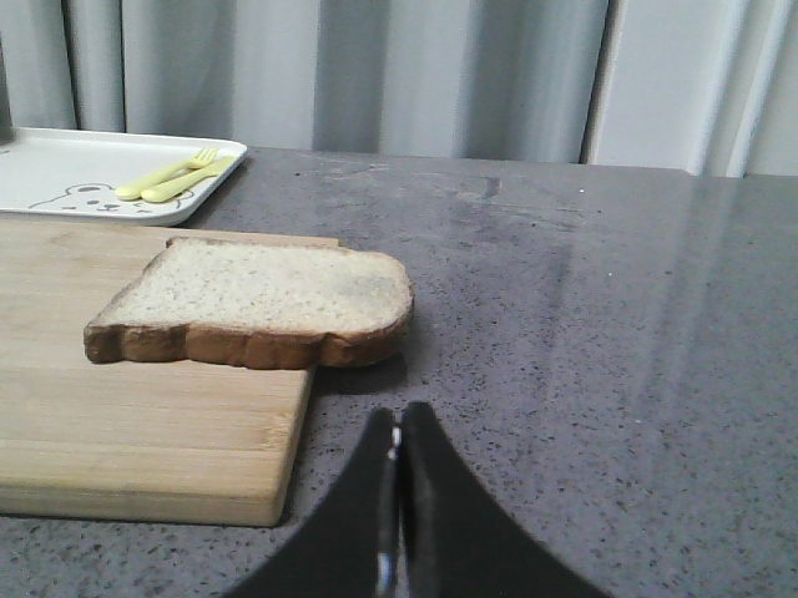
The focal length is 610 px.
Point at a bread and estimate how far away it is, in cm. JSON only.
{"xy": [256, 303], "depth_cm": 28.7}
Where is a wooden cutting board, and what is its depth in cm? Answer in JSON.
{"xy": [139, 425], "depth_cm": 22.9}
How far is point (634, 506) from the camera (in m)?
0.23
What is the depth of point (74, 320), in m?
0.30
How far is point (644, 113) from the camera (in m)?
0.72
